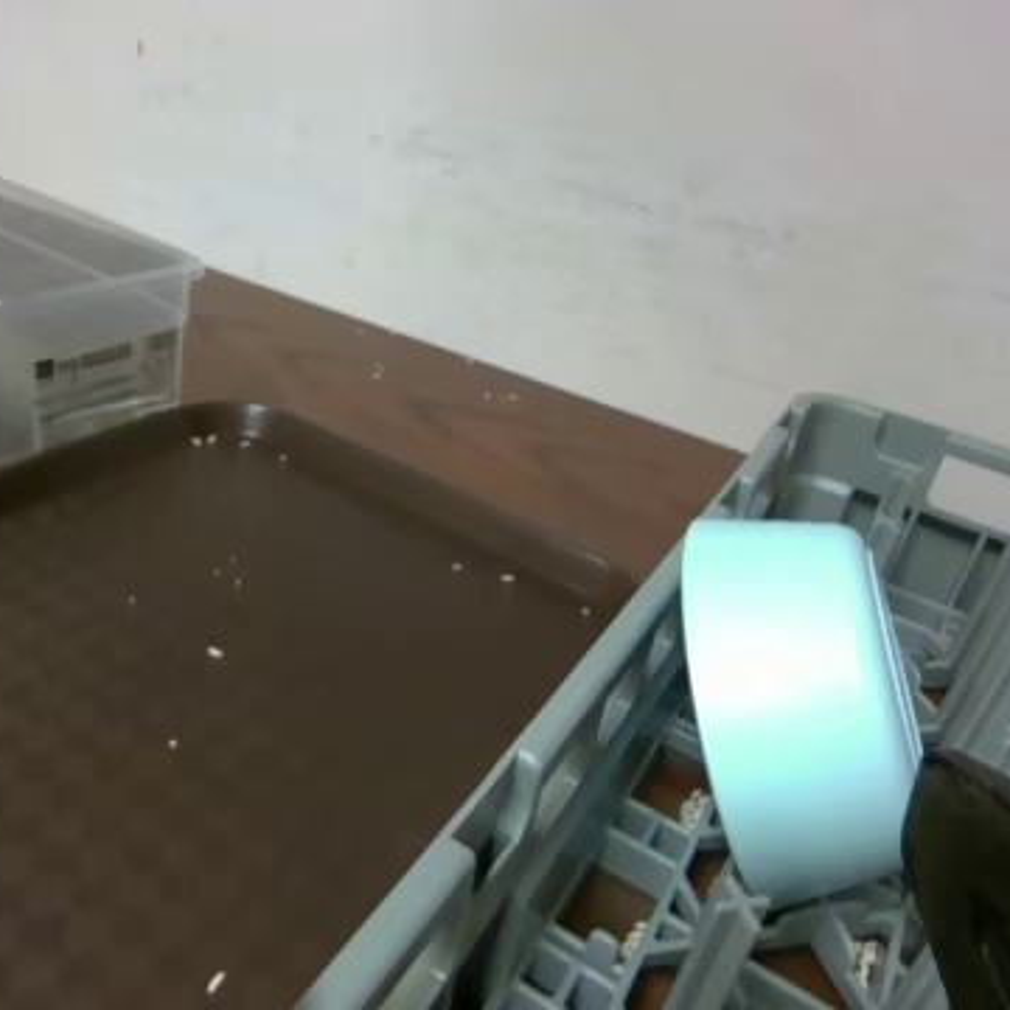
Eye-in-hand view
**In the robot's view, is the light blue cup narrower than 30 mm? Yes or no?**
no

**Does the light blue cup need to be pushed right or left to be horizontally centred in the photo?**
left

